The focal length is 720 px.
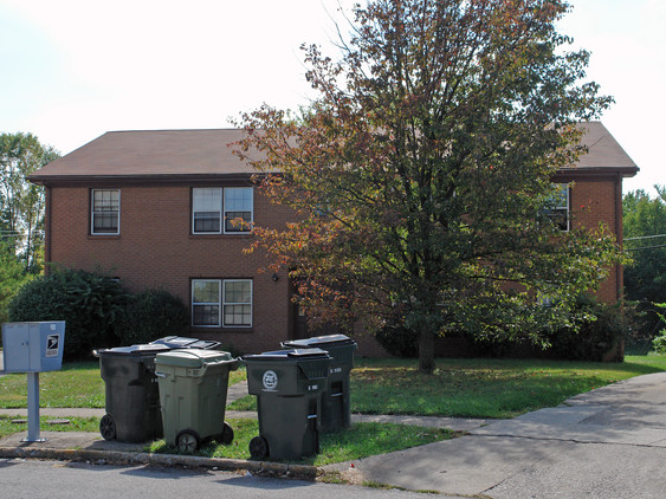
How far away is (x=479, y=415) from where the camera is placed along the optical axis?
1015 centimetres

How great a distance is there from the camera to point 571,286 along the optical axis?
15025 mm

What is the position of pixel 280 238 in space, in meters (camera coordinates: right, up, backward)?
(-1.14, 0.25, -15.68)

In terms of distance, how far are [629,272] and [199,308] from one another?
104 ft

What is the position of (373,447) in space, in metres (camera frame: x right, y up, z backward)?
(0.46, -2.28, -8.27)

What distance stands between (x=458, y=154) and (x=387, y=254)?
8.28ft

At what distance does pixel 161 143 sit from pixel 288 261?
1181 cm

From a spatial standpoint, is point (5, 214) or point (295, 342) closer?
point (295, 342)

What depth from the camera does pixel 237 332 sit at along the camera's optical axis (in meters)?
21.8

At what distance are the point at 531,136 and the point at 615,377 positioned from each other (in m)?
5.60

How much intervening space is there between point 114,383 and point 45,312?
1225 cm

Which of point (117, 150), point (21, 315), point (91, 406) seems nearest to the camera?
point (91, 406)

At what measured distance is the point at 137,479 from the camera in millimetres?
7430

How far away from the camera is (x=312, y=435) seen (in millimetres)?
8024

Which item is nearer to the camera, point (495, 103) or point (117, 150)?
point (495, 103)

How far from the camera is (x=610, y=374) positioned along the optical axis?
53.3 feet

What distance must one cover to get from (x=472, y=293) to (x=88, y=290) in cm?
1154

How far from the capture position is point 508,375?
15659mm

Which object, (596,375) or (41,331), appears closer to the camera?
(41,331)

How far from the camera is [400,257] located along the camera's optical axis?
15611 mm

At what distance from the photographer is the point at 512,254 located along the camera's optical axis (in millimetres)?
14619

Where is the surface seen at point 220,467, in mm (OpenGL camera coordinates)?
(-1229, -2387, -7890)

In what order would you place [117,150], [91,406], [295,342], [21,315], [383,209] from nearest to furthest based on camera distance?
[295,342] → [91,406] → [383,209] → [21,315] → [117,150]
